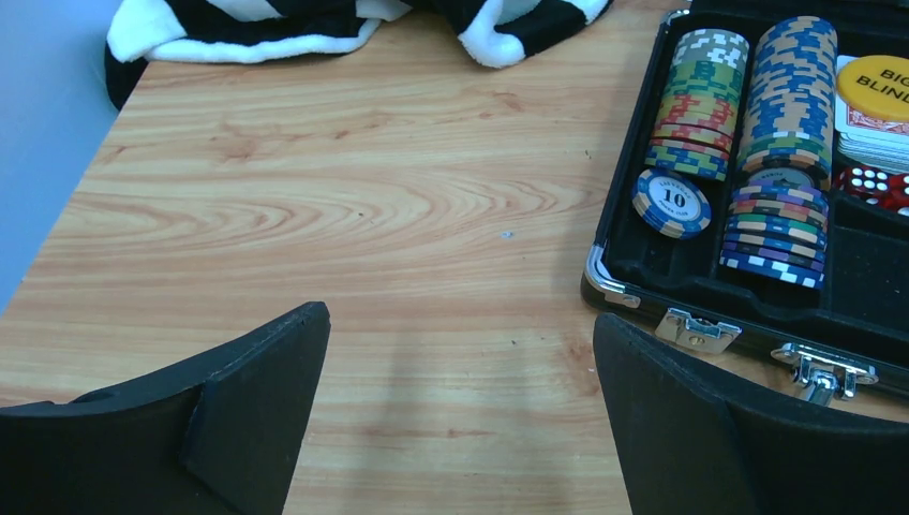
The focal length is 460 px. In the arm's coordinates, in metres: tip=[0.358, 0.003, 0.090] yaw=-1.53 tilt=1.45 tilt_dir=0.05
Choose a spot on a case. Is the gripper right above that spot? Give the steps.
Case: pixel (831, 332)
Where the gripper would land: (479, 394)
Offset right in the image ≈ 0.143 m
Offset up in the image ≈ 0.012 m
Image right, in the arm's axes = (cos(yaw), sin(yaw)) = (cos(-1.53), sin(-1.53)) = (0.041, -0.999)
Image up, in the arm's axes = (-sin(yaw), cos(yaw)) = (0.999, 0.041)
Move = offset right × image right + offset up × image up = 0.143 × (0.041, -0.999) + 0.012 × (0.999, 0.041) = (0.018, -0.142) m
New position = tip + move = (0.358, 0.003) + (0.018, -0.142) = (0.376, -0.139) m
Distance to move = √(0.018² + (-0.142)²) = 0.143 m
Lined up (within 0.02 m)? 0.143 ≥ 0.02, so no
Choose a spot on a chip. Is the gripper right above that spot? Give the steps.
Chip: pixel (670, 203)
Where the gripper would land: (479, 394)
Offset right in the image ≈ 0.094 m
Offset up in the image ≈ 0.079 m
Image right, in the arm's axes = (cos(yaw), sin(yaw)) = (cos(-1.53), sin(-1.53)) = (0.041, -0.999)
Image up, in the arm's axes = (-sin(yaw), cos(yaw)) = (0.999, 0.041)
Move = offset right × image right + offset up × image up = 0.094 × (0.041, -0.999) + 0.079 × (0.999, 0.041) = (0.083, -0.091) m
New position = tip + move = (0.358, 0.003) + (0.083, -0.091) = (0.441, -0.088) m
Distance to move = √(0.083² + (-0.091)²) = 0.123 m
Lined up (within 0.02 m)? 0.123 ≥ 0.02, so no
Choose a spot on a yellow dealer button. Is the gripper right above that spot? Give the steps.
Yellow dealer button: pixel (873, 81)
Where the gripper would land: (479, 394)
Offset right in the image ≈ 0.213 m
Offset up in the image ≈ 0.150 m
Image right, in the arm's axes = (cos(yaw), sin(yaw)) = (cos(-1.53), sin(-1.53)) = (0.041, -0.999)
Image up, in the arm's axes = (-sin(yaw), cos(yaw)) = (0.999, 0.041)
Move = offset right × image right + offset up × image up = 0.213 × (0.041, -0.999) + 0.150 × (0.999, 0.041) = (0.159, -0.207) m
New position = tip + move = (0.358, 0.003) + (0.159, -0.207) = (0.517, -0.204) m
Distance to move = √(0.159² + (-0.207)²) = 0.261 m
Lined up (within 0.02 m)? 0.261 ≥ 0.02, so no
